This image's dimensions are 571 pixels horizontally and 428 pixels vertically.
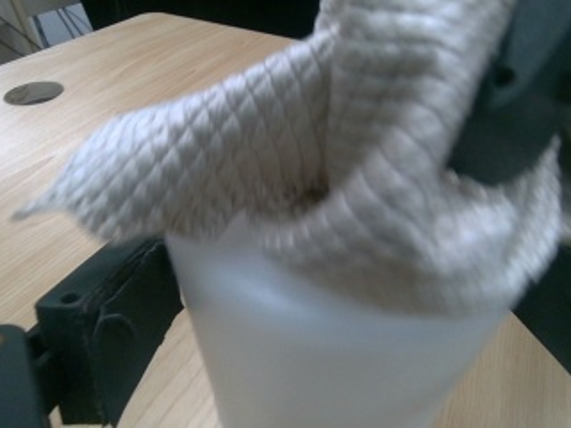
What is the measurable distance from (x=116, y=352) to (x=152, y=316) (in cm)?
1.2

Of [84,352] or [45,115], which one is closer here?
[84,352]

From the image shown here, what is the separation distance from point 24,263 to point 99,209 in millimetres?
192

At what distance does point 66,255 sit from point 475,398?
0.737 feet

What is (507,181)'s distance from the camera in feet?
0.187

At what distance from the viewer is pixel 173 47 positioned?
0.454 metres

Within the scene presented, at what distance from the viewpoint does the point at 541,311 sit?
0.257 feet

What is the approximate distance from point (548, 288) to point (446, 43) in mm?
58

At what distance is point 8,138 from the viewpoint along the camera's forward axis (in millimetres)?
313

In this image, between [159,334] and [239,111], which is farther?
[159,334]

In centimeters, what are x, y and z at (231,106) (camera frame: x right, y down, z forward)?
(-0.8, -1.7, 6.1)

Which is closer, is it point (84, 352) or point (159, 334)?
point (84, 352)

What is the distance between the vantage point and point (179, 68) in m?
0.411

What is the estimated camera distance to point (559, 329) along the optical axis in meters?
0.074

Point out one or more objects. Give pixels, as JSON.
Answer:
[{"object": "cream quilted cloth", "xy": [297, 168]}, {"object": "white cup", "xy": [323, 355]}]

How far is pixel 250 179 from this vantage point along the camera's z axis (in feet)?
0.214

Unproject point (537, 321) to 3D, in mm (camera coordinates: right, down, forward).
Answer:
(53, 23, 79)

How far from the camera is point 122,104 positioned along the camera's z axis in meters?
0.355
